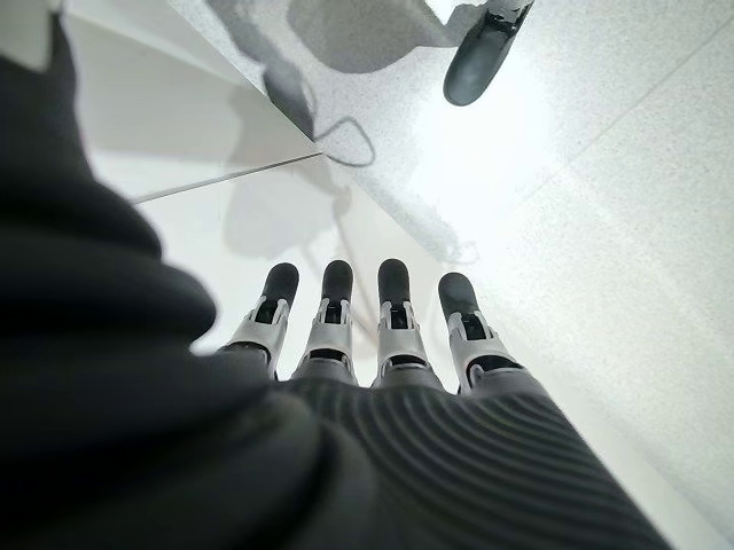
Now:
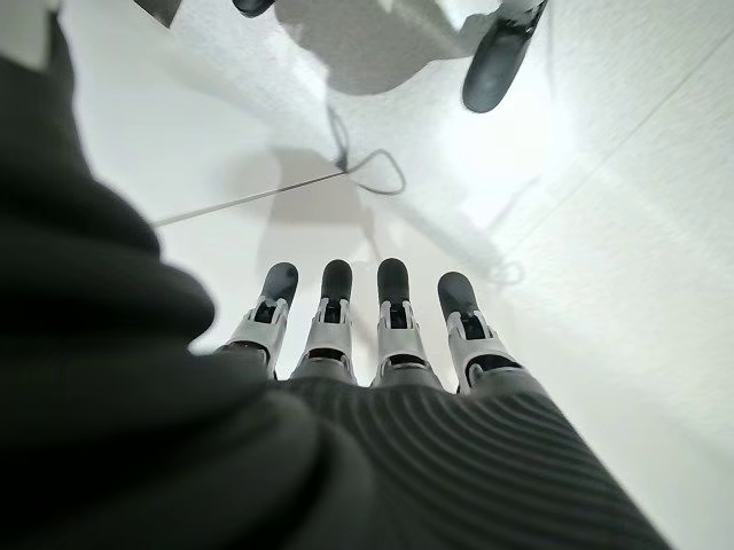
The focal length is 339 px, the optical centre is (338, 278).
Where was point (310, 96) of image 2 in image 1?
[294, 70]
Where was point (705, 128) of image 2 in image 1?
[661, 141]
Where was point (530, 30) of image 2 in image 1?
[515, 28]
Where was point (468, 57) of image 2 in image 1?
[454, 48]
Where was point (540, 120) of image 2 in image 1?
[514, 119]
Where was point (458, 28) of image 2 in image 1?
[446, 17]
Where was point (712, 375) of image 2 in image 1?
[640, 363]
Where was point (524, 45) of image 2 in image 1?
[508, 42]
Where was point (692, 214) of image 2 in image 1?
[638, 219]
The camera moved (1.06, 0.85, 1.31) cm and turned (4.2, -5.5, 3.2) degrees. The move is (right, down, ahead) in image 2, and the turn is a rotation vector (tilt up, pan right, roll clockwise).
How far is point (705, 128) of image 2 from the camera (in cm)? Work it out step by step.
Match in image 1: (661, 141)
Lens distortion: too large to triangulate
Depth ≈ 43.9 cm
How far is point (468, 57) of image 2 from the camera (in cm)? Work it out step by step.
Match in image 1: (454, 48)
Lens distortion: small
Without the rotation = (454, 48) rotated by (-4.2, 5.5, -3.2) degrees = (473, 69)
Shift in y = 69 - 57 = 12 px
Pixels from centre = 69 - 278 = -209 px
Depth = (focal length * move down - pixels from centre * move ahead) / shift = (339 * 0.85 - (-209) * 1.31) / 12 = (288.15 - (-273.79)) / 12 = 561.94 / 12 = 46.8 cm
